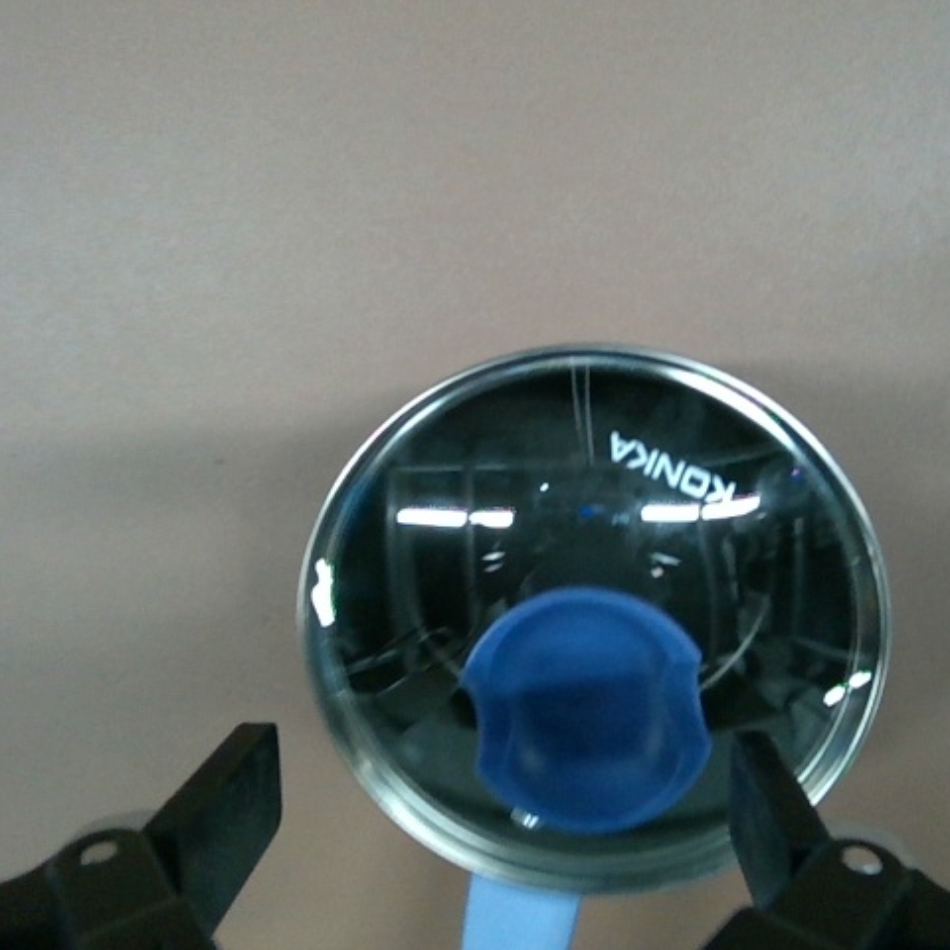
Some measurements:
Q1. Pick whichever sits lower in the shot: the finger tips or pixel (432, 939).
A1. pixel (432, 939)

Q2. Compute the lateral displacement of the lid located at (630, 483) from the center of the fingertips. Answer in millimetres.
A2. right by 31

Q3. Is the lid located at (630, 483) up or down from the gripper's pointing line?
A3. up

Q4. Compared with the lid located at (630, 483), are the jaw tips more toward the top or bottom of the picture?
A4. bottom

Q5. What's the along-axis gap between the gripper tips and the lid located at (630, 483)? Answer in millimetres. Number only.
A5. 50

